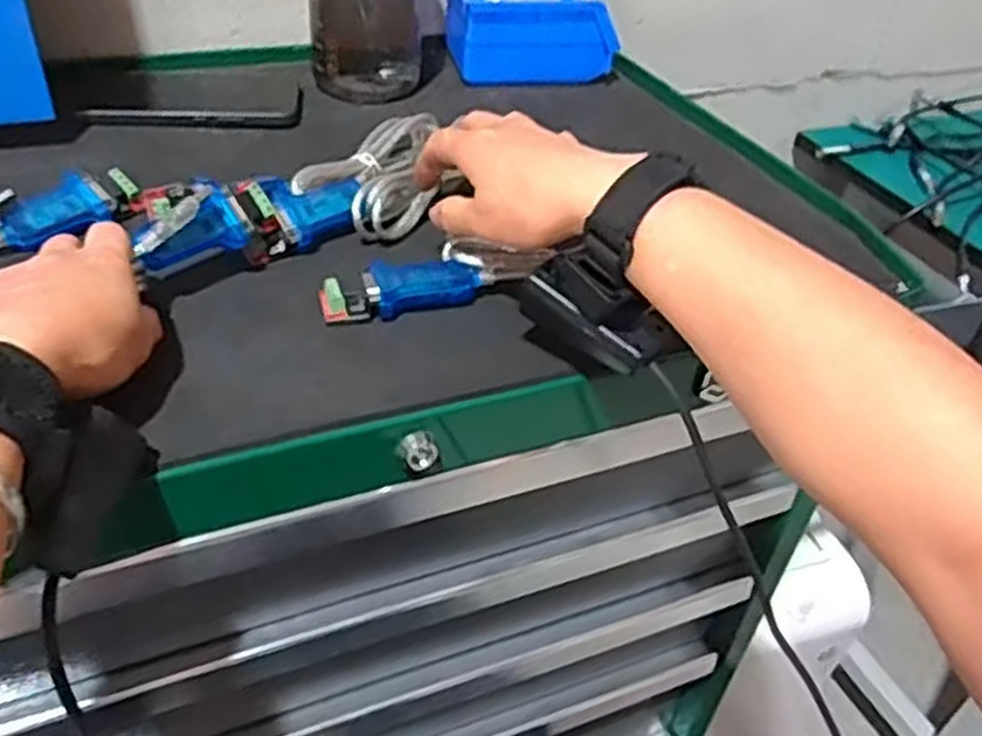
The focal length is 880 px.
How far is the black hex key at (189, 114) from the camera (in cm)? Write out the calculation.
Edge pixels: (79, 118), (303, 97)
True span ≈ 16.9 cm
Span in the image = √((303 - 79)² + (118 - 97)²) = 225 px
Distance = focal length · true span / span in the image = 880 · 16.9 / 225 = 66.1 cm
